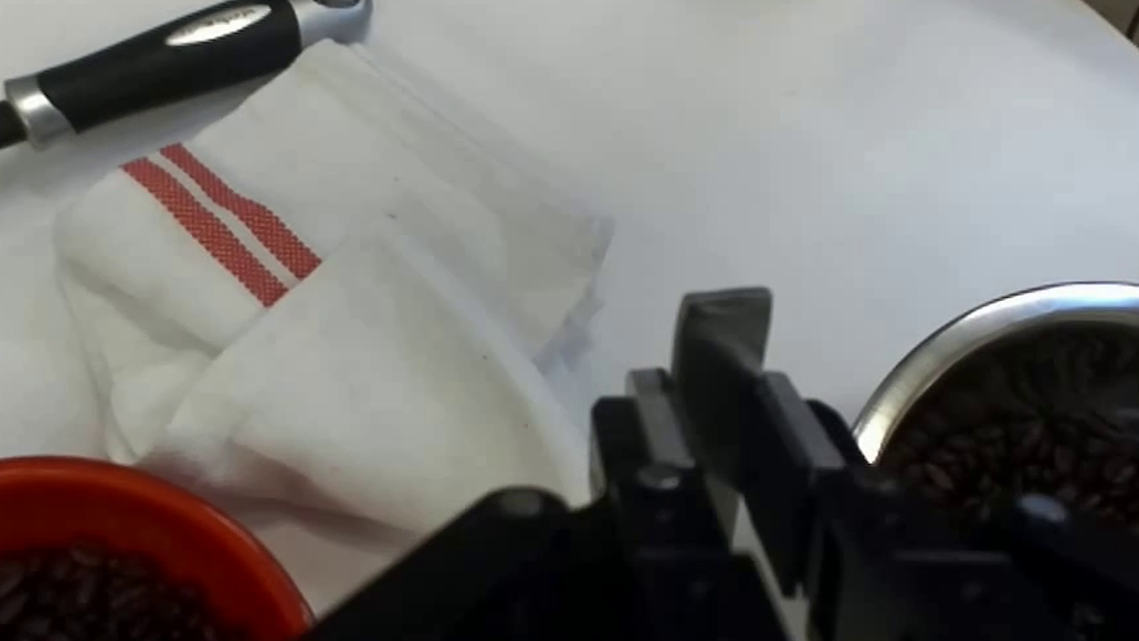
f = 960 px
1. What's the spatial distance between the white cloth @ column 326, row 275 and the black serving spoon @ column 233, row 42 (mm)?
101
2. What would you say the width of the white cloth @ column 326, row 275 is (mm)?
163
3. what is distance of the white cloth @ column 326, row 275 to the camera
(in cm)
28.6
